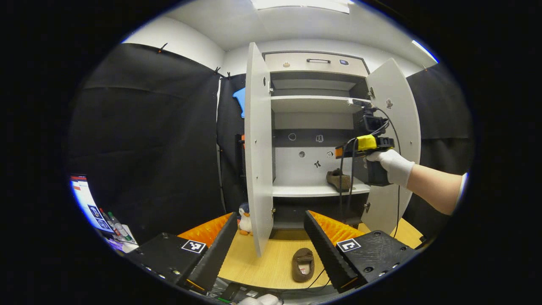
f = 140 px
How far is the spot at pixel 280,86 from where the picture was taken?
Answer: About 27.7 in from the camera.
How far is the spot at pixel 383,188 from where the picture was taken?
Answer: About 14.4 in from the camera.
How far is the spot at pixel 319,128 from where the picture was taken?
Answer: About 30.1 in from the camera.
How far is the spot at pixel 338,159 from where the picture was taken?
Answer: About 29.8 in from the camera.
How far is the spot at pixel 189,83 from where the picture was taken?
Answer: About 27.7 in from the camera.
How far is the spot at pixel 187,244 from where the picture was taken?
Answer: About 2.4 in from the camera.
